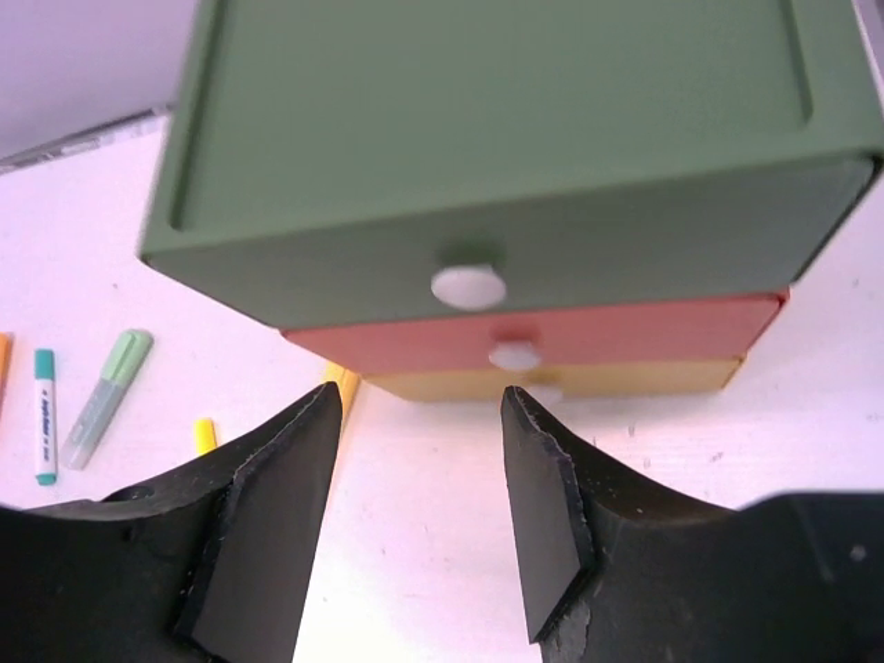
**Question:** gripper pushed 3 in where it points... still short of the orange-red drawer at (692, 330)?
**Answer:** nope

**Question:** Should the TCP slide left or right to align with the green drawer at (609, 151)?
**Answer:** right

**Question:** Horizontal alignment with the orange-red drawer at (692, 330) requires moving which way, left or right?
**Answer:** right

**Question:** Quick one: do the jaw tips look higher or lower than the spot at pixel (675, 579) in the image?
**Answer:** higher

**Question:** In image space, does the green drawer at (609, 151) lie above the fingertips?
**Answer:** yep

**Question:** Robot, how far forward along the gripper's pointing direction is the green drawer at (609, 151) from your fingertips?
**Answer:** 1 in

